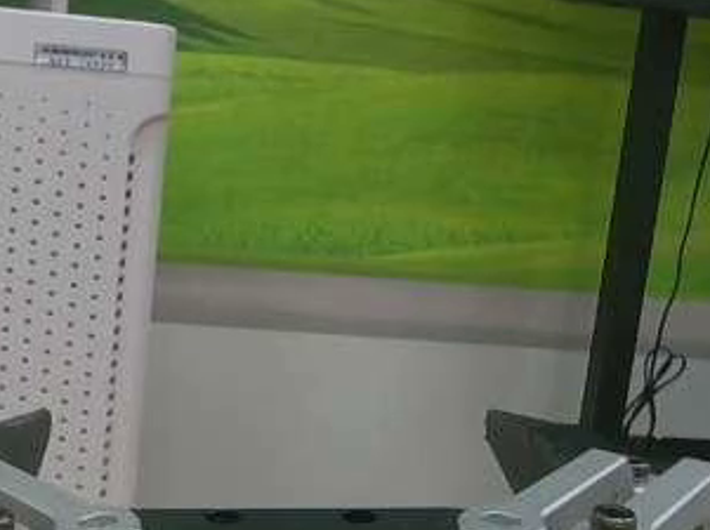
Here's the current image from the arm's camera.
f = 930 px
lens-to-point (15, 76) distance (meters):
0.68
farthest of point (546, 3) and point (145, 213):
point (546, 3)
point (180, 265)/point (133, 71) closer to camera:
point (133, 71)
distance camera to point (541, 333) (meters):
1.39
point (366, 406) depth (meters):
1.36
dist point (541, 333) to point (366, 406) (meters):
0.27
